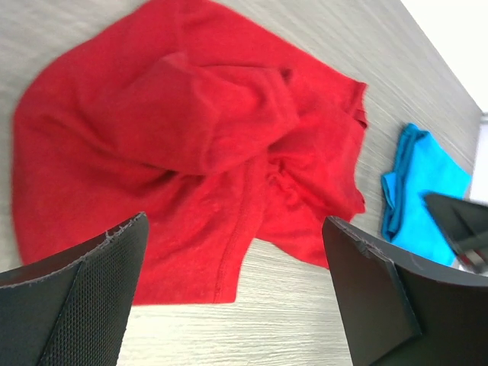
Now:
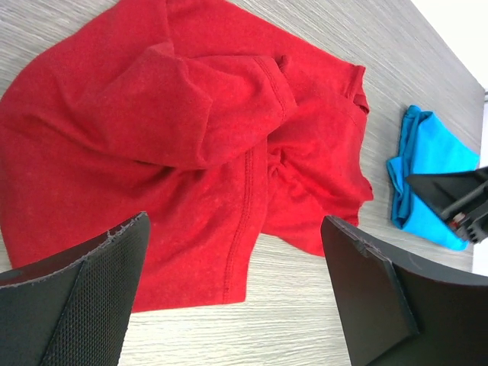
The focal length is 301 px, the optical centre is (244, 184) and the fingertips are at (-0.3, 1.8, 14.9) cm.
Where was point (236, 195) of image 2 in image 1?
[234, 201]
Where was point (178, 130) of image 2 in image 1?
[184, 137]
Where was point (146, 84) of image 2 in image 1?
[158, 91]
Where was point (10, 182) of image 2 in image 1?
[23, 177]
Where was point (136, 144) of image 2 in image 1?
[144, 148]
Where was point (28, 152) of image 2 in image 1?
[42, 150]
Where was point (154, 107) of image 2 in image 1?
[163, 114]
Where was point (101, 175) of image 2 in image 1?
[108, 175]
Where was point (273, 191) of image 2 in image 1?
[269, 199]
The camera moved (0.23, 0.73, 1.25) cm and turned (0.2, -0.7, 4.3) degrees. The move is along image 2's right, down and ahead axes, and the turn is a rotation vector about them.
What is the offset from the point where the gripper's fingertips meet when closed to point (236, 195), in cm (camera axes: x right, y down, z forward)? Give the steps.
Match in image 1: (234, 201)
Lens distortion: small
Corrected for the turn = (234, 201) rotated by (-0.2, 0.7, -4.3) degrees = (239, 203)
Parallax in y = 203 − 195 = 8 px, too small to triangulate
Depth by eye ≈ 26.5 cm
Right of the camera = (x − centre x) × depth ÷ focal length = (236 − 244) × 26.5 ÷ 301 = -0.7 cm
Down from the camera = (y − centre y) × depth ÷ focal length = (195 − 184) × 26.5 ÷ 301 = 1.0 cm
From the fingertips = (right, down, depth) − fingertips = (-0.7, 1.0, 26.5) − (-0.3, 1.8, 14.9) = (-0.4, -0.8, 11.6) cm
If I closed now, would that point be between the fingertips? no
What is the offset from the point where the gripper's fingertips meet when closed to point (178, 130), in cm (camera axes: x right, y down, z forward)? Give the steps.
Match in image 1: (184, 137)
Lens distortion: small
Corrected for the turn = (184, 137) rotated by (-0.2, 0.7, -4.3) degrees = (185, 143)
Parallax in y = 143 − 130 = 13 px
Pixels from centre = 143 − 184 = -41 px
Depth = (focal length × move down − pixels from centre × move ahead) ÷ parallax = (301 × 0.73 − (-41) × 1.25) ÷ 13 = (219.73 − (-51.25)) ÷ 13 = 270.98 ÷ 13 = 20.8 cm
Right of the camera = (x − centre x) × depth ÷ focal length = (178 − 244) × 20.8 ÷ 301 = -4.6 cm
Down from the camera = (y − centre y) × depth ÷ focal length = (130 − 184) × 20.8 ÷ 301 = -3.7 cm
From the fingertips = (right, down, depth) − fingertips = (-4.6, -3.7, 20.8) − (-0.3, 1.8, 14.9) = (-4.3, -5.5, 5.9) cm
If I closed now, would that point be between the fingertips? no
